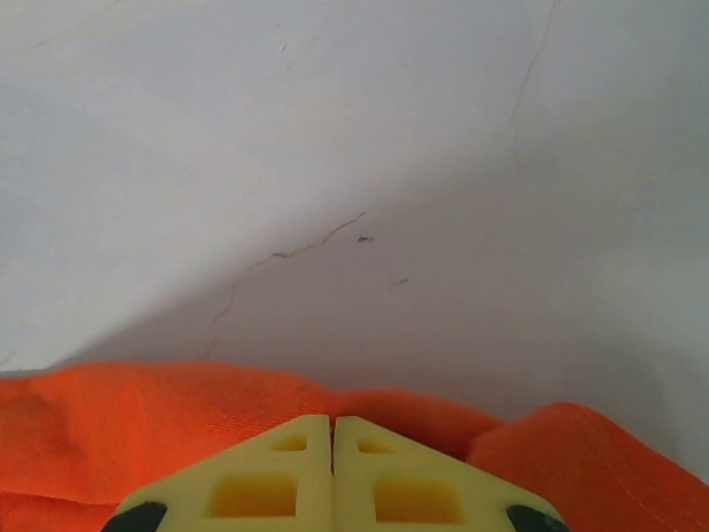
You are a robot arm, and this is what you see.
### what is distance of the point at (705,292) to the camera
7.0 inches

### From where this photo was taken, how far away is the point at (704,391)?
6.9 inches

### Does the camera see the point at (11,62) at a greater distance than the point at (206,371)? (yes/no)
yes

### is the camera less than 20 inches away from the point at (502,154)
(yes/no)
yes

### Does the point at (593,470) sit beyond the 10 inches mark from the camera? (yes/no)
no

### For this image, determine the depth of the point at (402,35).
9.4 inches

